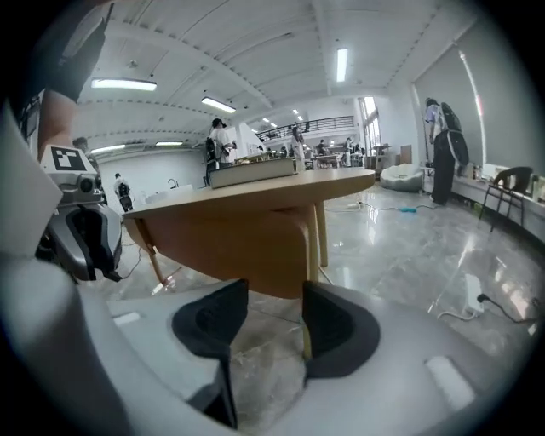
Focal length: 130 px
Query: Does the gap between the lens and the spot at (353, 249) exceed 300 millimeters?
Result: Yes
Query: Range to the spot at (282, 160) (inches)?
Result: 9.0
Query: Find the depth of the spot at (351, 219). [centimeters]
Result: 106.2
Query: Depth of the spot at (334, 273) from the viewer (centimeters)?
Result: 55.0
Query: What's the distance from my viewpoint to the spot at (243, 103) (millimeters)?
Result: 3119
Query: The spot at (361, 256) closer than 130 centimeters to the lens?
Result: Yes
